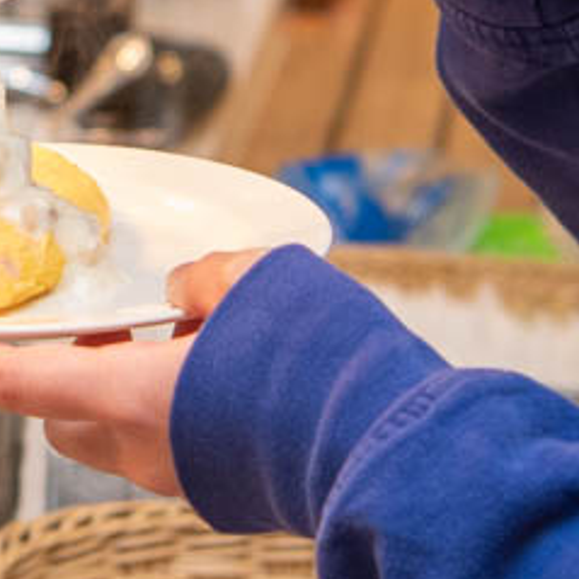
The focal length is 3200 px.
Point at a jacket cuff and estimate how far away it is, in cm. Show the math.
Pixel: (287, 391)
Edge pixels: (209, 522), (354, 282)
Apparent size = √((354 - 209)² + (522 - 282)²) = 280 px
Actual size ≈ 8.3 cm
Distance from the camera = focal length · actual size / apparent size = 3200 · 8.3 / 280 = 94.9 cm
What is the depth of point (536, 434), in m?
0.912
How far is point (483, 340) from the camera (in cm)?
156.5
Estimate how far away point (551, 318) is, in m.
1.583
